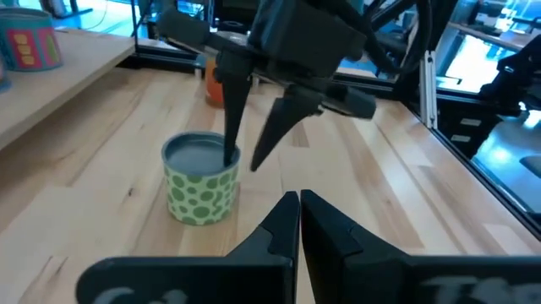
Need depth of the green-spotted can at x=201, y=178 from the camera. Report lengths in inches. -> 8.2 in
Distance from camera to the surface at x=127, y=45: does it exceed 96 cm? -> No
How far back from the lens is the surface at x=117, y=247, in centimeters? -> 21.1 cm
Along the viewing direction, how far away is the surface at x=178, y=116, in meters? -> 0.384 m
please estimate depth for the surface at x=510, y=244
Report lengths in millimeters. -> 278 mm
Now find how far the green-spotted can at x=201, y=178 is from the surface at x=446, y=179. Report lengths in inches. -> 12.6 in
